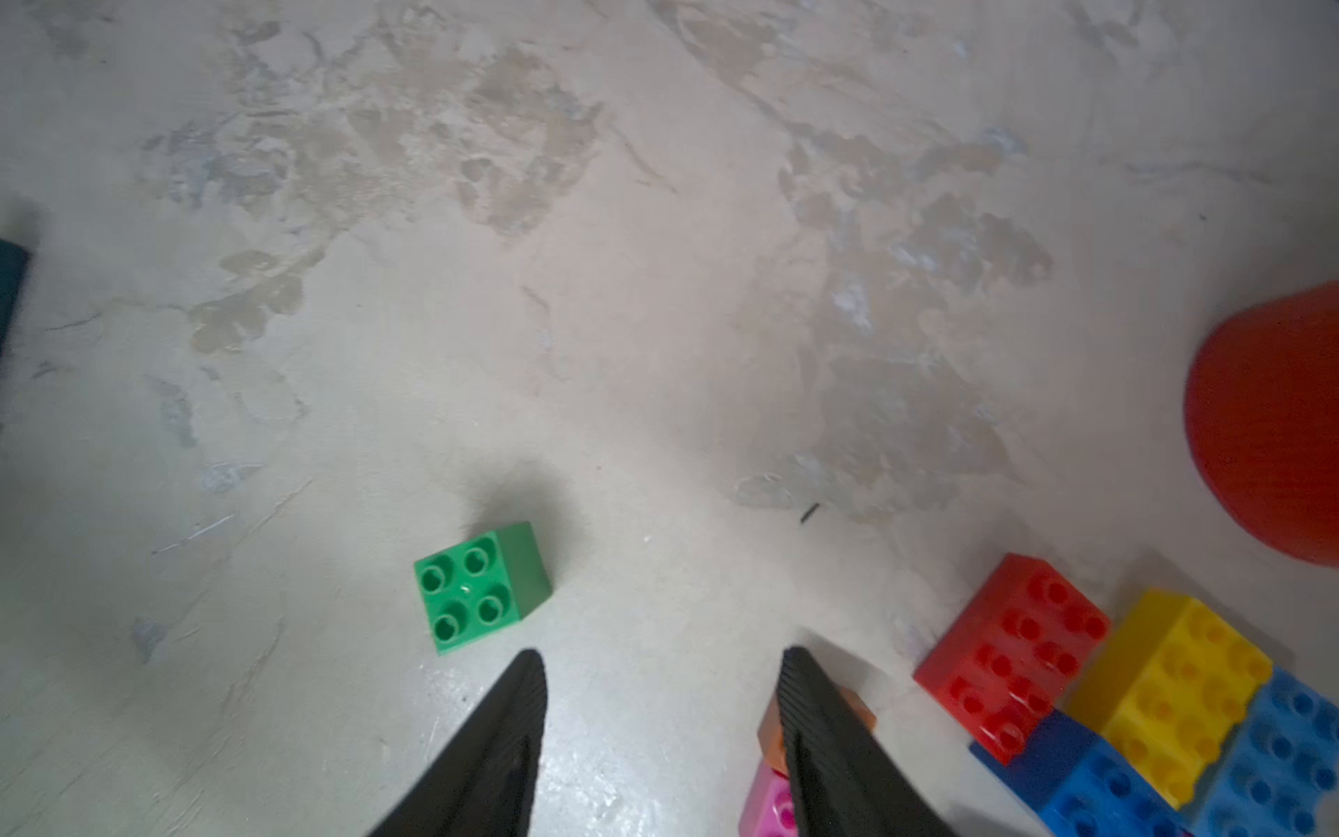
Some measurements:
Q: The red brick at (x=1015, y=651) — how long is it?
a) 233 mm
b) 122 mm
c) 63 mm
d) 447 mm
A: c) 63 mm
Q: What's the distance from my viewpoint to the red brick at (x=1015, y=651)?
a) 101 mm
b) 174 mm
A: b) 174 mm
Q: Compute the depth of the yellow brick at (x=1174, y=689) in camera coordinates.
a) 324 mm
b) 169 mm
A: b) 169 mm
